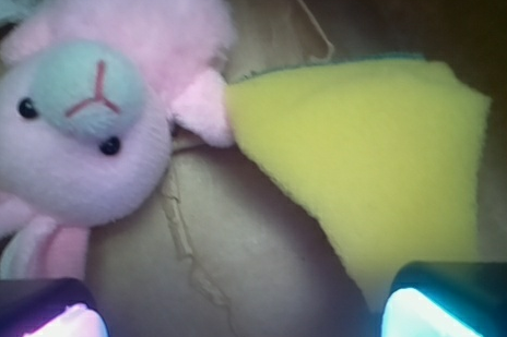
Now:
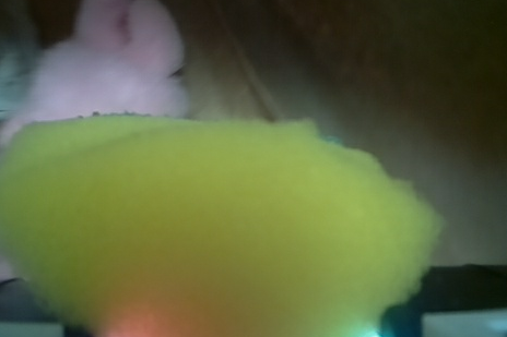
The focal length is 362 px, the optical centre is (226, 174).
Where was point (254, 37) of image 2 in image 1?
out of view
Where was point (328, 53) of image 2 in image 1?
out of view
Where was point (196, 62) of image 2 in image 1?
out of view
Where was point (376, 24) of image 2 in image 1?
out of view
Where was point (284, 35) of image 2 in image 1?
out of view
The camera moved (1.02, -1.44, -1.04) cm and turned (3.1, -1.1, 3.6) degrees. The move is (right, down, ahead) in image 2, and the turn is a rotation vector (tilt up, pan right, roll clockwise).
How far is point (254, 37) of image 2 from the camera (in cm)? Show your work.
Match in image 1: out of view, so can't triangulate
Depth: about 12.1 cm
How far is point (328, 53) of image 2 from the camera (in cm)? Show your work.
Match in image 1: out of view, so can't triangulate
Depth: about 11.7 cm
